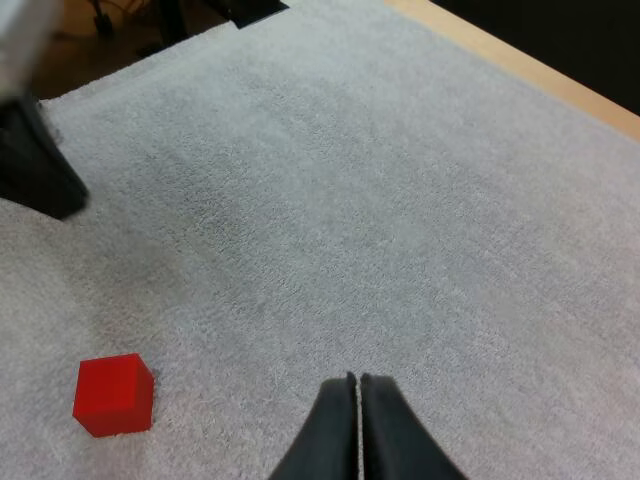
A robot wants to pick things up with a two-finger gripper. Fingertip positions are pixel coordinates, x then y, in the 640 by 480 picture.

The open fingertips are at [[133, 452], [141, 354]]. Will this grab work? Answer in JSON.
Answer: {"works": true}

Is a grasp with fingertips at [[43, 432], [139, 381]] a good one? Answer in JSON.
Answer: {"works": false, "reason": "finger_hits_object"}

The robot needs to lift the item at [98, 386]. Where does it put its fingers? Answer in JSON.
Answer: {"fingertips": [[58, 440], [181, 372]]}

